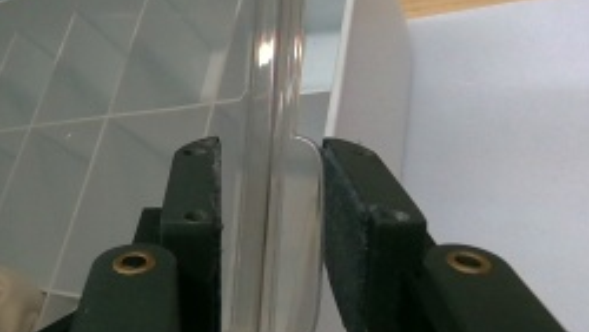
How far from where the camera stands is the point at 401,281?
0.08m

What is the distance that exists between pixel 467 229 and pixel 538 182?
0.092ft

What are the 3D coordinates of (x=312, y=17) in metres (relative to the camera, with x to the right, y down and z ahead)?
(0.008, -0.073, 0.252)

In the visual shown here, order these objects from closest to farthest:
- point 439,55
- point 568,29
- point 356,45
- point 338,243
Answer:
point 338,243
point 356,45
point 568,29
point 439,55

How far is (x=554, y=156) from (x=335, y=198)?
0.13m

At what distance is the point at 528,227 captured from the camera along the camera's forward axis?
0.595 feet

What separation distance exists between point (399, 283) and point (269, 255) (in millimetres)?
25

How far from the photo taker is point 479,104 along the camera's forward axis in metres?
0.21

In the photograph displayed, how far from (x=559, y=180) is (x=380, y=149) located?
6.0 centimetres

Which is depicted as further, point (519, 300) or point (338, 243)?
point (338, 243)

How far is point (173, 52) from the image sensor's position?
226 millimetres

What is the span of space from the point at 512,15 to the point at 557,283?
108 millimetres

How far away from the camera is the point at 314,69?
24.9cm

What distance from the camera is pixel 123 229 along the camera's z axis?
20.0cm

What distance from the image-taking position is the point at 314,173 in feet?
0.33

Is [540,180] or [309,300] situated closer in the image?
[309,300]

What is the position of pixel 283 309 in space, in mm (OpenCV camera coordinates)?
(-2, 27, 97)

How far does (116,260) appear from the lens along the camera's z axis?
0.226 ft

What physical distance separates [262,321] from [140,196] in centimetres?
12.7

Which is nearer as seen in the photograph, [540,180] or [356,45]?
[356,45]

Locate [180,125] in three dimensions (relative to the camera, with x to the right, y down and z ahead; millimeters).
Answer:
(-46, -16, 202)

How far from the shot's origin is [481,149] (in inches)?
7.85

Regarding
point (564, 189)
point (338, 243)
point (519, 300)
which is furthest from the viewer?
point (564, 189)
